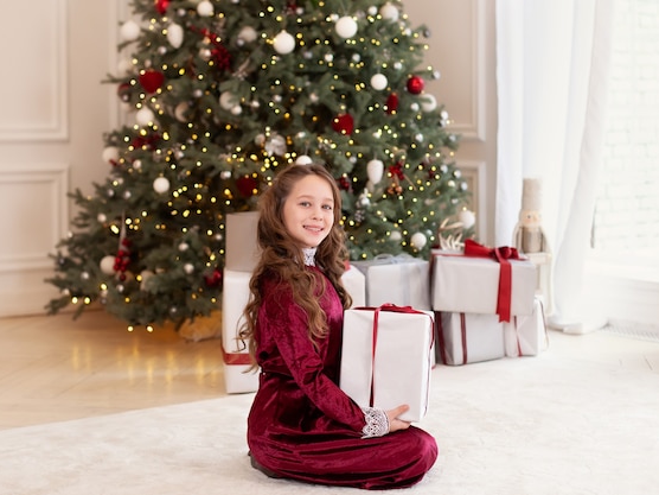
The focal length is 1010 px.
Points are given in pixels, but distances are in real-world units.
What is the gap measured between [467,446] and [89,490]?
1.17 m

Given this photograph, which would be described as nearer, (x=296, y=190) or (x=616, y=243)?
(x=296, y=190)

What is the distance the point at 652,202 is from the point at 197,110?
2.44 metres

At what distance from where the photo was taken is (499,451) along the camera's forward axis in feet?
10.3

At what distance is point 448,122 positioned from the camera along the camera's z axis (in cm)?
523

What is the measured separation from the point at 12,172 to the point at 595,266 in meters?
3.21

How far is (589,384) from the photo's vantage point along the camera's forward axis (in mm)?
4027

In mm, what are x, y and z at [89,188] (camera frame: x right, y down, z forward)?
(-1365, -337, 5765)

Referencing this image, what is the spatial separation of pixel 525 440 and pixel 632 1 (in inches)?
115

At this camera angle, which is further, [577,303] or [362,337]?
[577,303]

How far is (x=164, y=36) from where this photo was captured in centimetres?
481

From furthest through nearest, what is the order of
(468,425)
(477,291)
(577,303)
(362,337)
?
(577,303) → (477,291) → (468,425) → (362,337)

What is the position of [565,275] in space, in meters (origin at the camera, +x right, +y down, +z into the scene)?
(1.17, 0.14, 5.04)

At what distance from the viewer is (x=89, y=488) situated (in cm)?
283

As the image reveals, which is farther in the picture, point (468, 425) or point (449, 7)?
point (449, 7)

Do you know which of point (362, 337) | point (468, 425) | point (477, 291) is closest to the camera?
point (362, 337)

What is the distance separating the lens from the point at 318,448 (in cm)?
280

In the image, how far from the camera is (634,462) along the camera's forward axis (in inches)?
120

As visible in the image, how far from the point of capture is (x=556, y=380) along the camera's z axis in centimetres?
408

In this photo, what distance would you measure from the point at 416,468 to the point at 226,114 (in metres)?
2.30

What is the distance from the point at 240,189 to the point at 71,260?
114cm

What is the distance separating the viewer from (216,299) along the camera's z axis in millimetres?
4615

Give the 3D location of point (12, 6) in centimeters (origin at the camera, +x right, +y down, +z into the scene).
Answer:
(-172, -131, 550)
